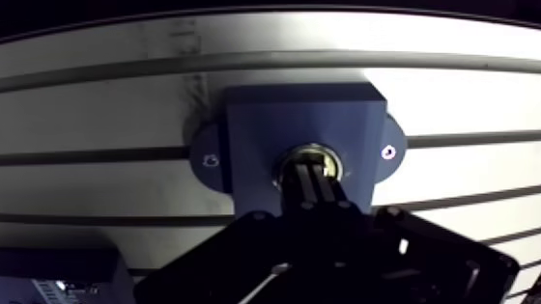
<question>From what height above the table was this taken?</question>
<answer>7 inches</answer>
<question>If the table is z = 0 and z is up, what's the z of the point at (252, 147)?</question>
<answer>1 inch</answer>
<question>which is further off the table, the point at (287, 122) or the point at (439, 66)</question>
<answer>the point at (287, 122)</answer>
